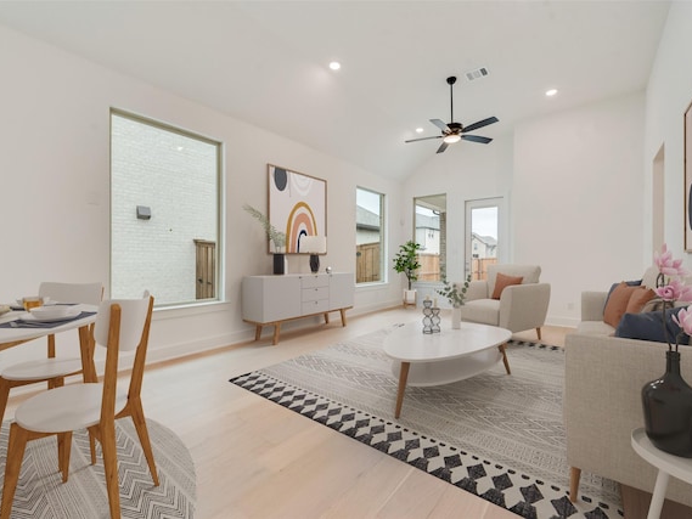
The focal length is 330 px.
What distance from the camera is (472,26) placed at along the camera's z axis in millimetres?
3171

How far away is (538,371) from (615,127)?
378 cm

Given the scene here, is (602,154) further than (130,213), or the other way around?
(602,154)

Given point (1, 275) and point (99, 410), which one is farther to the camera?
point (1, 275)

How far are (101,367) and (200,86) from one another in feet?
9.41

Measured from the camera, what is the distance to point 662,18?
3.00 meters

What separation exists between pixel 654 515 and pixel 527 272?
3495 mm

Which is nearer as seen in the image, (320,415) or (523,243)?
(320,415)

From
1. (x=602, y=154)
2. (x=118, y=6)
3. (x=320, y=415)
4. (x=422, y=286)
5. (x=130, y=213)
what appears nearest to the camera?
(x=320, y=415)

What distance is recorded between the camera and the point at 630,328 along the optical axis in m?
1.34

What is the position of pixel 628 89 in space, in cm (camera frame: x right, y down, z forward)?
(370, -223, 421)

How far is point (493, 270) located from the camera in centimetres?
442

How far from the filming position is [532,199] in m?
5.12

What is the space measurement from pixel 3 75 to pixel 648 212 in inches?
249

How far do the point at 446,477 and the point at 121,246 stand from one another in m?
3.30

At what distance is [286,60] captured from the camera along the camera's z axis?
11.9 feet

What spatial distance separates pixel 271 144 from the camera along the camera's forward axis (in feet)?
14.6

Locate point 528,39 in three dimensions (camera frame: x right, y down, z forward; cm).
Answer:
(188, -225, 333)

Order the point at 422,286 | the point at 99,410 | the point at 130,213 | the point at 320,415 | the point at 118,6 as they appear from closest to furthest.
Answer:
1. the point at 99,410
2. the point at 320,415
3. the point at 118,6
4. the point at 130,213
5. the point at 422,286

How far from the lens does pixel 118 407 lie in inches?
55.0

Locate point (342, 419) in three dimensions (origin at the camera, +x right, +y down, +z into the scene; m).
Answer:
(-0.02, 1.03, 2.13)

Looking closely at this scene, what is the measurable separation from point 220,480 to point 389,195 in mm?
5952

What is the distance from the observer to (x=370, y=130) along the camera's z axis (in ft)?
17.4
